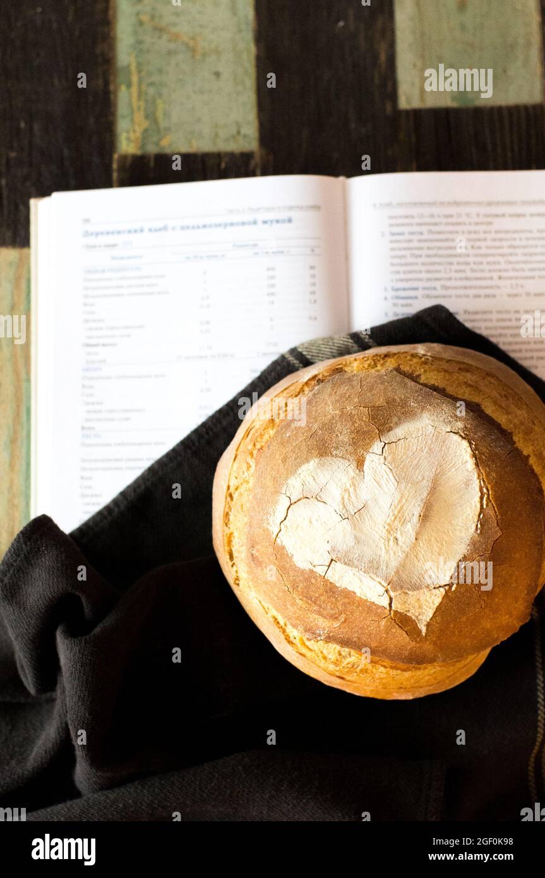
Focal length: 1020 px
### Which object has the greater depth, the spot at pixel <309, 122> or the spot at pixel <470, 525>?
the spot at pixel <309, 122>

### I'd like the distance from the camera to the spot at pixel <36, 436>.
67.3 cm

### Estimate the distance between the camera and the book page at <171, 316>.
66.3 cm

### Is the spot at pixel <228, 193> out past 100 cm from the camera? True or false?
false

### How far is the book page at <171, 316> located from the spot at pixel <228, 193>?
8.8 cm

